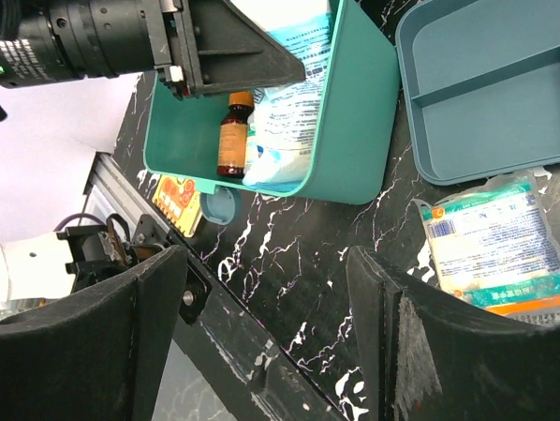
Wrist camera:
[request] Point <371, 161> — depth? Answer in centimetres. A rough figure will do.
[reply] 31 centimeters
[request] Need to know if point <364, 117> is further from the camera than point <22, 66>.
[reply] yes
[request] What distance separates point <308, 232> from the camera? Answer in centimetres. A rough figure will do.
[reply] 39 centimeters
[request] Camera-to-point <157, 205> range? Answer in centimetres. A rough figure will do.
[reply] 57 centimeters
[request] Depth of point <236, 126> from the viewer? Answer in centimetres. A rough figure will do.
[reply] 41 centimeters
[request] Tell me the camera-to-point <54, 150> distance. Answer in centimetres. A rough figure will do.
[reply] 66 centimeters
